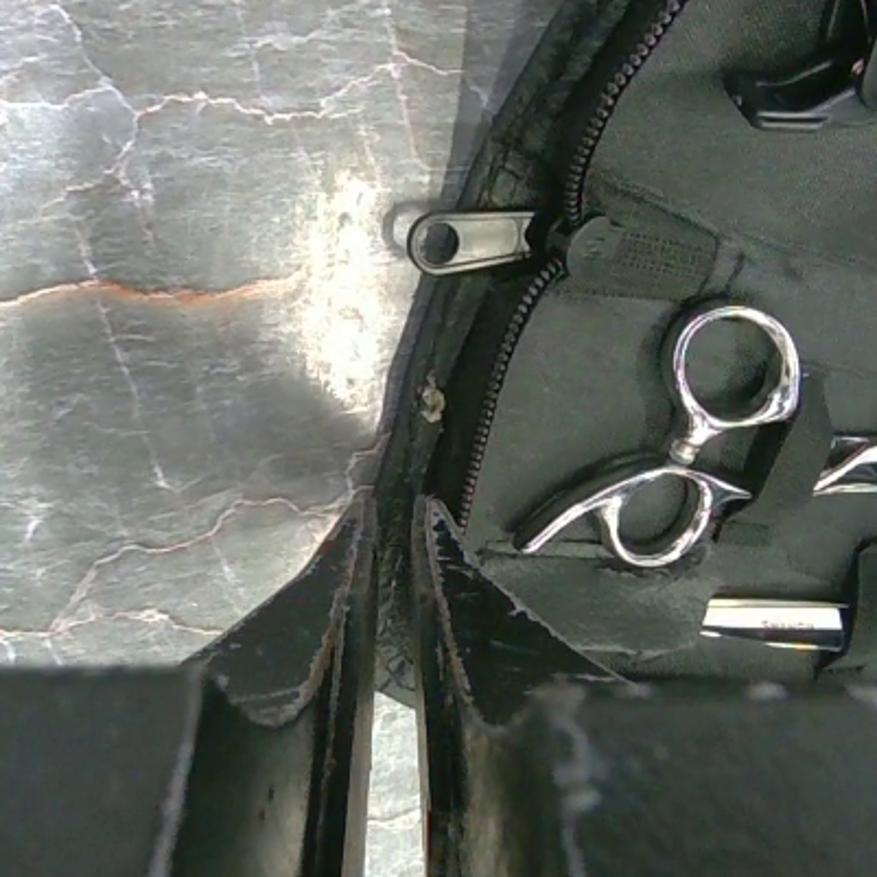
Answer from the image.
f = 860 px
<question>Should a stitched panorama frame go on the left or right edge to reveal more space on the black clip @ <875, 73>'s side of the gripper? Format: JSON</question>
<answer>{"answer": "right"}</answer>
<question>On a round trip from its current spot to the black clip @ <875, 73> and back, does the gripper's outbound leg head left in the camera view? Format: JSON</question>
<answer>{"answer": "no"}</answer>
